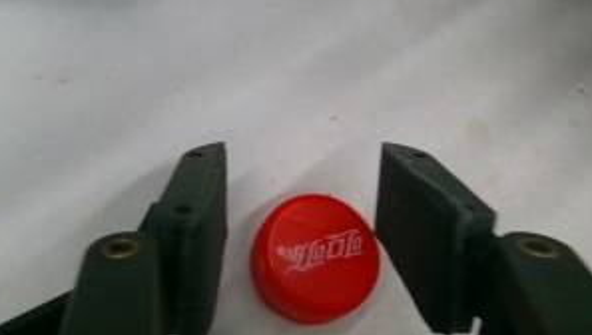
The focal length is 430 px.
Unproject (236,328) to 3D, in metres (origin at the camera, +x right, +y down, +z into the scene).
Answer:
(-0.015, 0.040, 0.107)

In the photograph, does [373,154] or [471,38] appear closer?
[373,154]

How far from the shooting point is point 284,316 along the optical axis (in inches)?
4.04

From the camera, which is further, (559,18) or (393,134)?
(559,18)

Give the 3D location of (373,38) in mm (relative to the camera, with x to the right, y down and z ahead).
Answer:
(26, -43, 149)

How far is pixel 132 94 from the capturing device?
0.119m

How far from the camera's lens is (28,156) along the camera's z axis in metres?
0.104

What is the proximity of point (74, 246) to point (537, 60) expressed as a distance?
0.167 metres

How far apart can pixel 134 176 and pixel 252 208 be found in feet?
0.105

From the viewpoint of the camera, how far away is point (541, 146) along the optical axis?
0.152 m

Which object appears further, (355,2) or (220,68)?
(355,2)

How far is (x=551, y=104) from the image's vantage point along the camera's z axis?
0.160 metres

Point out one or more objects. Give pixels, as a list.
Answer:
- red bottle cap [313,258]

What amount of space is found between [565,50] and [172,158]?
0.153m

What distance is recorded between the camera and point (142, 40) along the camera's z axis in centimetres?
12.5

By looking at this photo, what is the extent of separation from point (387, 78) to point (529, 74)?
0.058m

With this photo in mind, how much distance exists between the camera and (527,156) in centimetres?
14.9

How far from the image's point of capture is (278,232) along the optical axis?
93 millimetres
